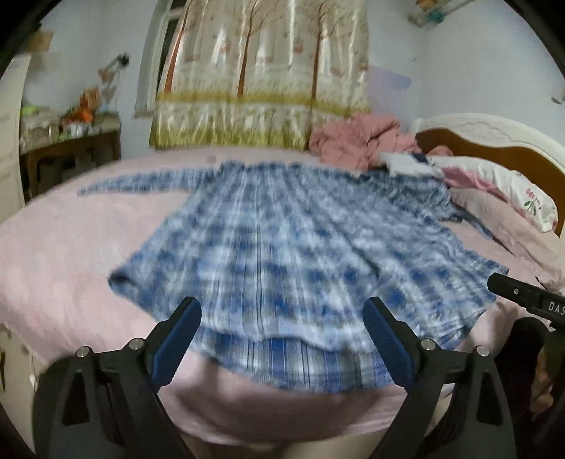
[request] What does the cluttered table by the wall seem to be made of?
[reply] It seems to be made of dark wood.
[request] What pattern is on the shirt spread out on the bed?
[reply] The shirt has a plaid pattern.
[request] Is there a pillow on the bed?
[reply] Yes, there is a pillow near the headboard.
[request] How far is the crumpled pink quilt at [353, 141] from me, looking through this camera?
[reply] 1157 mm.
